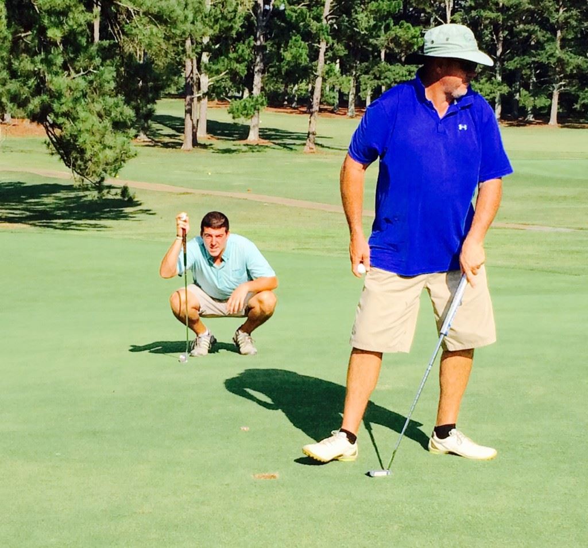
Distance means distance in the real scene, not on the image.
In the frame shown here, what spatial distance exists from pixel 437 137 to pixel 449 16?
72678 millimetres

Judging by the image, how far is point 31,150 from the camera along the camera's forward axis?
160 feet

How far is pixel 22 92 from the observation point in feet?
71.6

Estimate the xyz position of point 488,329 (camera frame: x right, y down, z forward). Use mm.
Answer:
(915, 260, 4953)

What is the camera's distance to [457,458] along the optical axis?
4852 millimetres

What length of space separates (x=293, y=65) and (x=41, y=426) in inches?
1736

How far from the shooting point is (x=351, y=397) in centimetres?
491

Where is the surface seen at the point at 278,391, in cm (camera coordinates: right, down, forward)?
(-9, 70, 630)

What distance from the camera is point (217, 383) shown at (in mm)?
6578

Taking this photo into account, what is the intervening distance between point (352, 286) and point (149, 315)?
320 centimetres

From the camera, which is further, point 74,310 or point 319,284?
point 319,284

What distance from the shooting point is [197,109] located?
58.1m

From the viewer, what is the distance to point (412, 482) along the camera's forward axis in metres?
4.44

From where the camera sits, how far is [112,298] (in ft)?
38.9

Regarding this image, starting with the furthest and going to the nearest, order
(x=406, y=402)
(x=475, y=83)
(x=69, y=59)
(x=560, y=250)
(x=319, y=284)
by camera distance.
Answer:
(x=475, y=83) → (x=69, y=59) → (x=560, y=250) → (x=319, y=284) → (x=406, y=402)

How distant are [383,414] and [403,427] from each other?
0.62 meters

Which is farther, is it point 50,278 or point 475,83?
point 475,83

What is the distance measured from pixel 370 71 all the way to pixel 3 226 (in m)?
46.2

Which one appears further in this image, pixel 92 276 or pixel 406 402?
pixel 92 276

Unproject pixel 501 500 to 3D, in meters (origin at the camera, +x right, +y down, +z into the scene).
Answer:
(0.82, 0.90, 4.17)

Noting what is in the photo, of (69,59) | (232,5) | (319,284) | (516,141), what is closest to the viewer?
(319,284)

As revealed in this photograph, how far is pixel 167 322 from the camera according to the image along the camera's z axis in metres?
10.1

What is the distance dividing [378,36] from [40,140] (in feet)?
57.5
